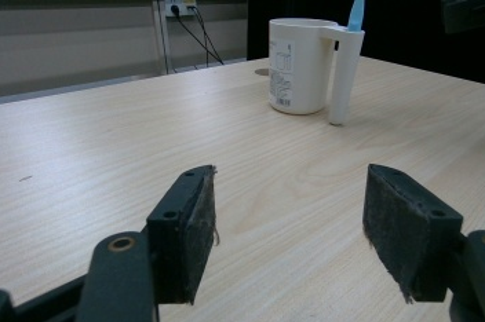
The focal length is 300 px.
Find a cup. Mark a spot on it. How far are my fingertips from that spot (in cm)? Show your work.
Where the fingertips would meet: pixel (292, 185), depth ~ 11.4 cm
Cup: pixel (302, 37), depth ~ 30.5 cm
Forward = object depth - fingertip depth = 30.5 - 11.4 = 19.1 cm
Right of the fingertips ~ 2.6 cm
Down from the fingertips ~ -13.8 cm
Distance = sqrt(forward**2 + right**2 + down**2) = sqrt(19.1**2 + 2.6**2 + (-13.8)**2) = 23.7 cm
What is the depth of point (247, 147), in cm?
28.6
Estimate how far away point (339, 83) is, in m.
0.310
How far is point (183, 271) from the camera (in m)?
0.075
